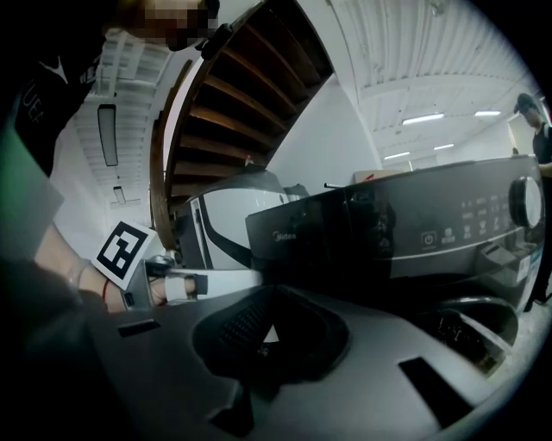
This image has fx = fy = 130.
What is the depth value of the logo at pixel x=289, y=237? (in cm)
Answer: From the viewpoint of this photo, the logo at pixel x=289, y=237 is 20.3 centimeters away.
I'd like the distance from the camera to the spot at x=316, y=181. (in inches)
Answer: From the viewpoint of this photo, the spot at x=316, y=181 is 62.5 inches away.
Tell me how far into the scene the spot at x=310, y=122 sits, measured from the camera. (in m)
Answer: The spot at x=310, y=122 lies at roughly 1.434 meters from the camera.
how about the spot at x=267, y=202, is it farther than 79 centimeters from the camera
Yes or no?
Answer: No
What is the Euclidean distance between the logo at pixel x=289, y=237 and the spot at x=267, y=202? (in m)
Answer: The 3D distance between the logo at pixel x=289, y=237 and the spot at x=267, y=202 comes to 0.393 meters.
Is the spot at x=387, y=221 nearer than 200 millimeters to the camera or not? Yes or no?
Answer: Yes
